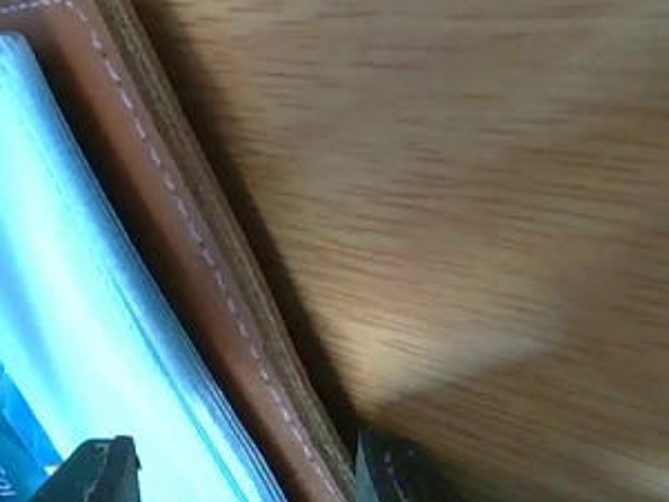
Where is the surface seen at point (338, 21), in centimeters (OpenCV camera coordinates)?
(0.0, -1.6, 6.1)

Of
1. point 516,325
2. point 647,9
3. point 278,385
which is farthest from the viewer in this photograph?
point 278,385

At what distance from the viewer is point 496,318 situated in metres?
0.071

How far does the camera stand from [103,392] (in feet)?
0.382

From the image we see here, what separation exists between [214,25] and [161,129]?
0.040ft

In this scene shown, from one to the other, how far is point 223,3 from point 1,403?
103mm

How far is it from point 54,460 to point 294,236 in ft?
0.296

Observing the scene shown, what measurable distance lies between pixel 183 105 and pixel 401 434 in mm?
41

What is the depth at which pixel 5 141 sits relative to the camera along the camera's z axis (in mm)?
88

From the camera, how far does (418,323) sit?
0.079 metres

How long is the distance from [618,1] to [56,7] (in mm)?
49

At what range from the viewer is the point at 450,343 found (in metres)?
0.078

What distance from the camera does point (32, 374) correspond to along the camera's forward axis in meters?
0.132

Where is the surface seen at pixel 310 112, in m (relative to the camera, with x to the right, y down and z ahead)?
(-0.002, -0.011, 0.070)

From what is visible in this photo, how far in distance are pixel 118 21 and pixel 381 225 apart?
0.095 ft

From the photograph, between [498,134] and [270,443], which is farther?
[270,443]

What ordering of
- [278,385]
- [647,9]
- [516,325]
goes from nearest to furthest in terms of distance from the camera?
[647,9]
[516,325]
[278,385]

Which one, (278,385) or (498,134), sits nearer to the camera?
(498,134)

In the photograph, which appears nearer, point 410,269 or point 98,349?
point 410,269

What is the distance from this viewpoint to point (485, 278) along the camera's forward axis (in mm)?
69

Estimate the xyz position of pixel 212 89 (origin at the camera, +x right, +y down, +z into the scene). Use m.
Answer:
(-0.011, -0.014, 0.077)

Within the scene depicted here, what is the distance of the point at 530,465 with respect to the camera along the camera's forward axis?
0.082 metres

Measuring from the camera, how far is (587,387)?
69 mm
